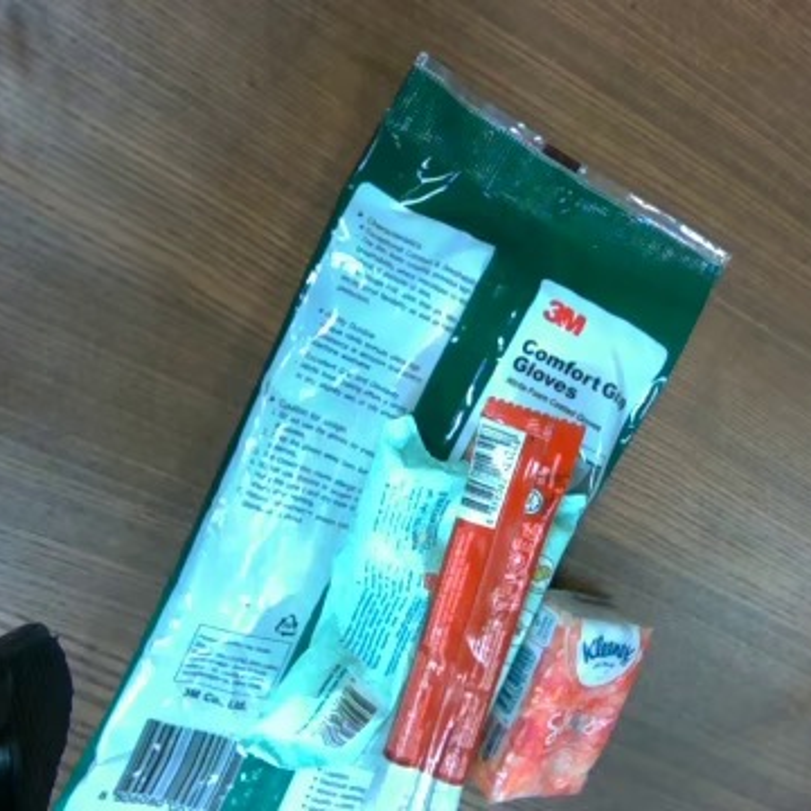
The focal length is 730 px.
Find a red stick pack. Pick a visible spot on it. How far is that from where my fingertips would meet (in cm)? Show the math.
Where the fingertips would meet: at (473, 666), depth: about 9.5 cm
Red stick pack: at (528, 442), depth: about 23.0 cm
Forward = object depth - fingertip depth = 23.0 - 9.5 = 13.5 cm
Right of the fingertips: about 1.6 cm
Down from the fingertips: about -2.3 cm
Distance = sqrt(forward^2 + right^2 + down^2) = sqrt(13.5^2 + 1.6^2 + (-2.3)^2) = 13.8 cm
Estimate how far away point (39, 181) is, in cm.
23.0
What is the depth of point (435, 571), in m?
0.233
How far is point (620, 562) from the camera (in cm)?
30.0
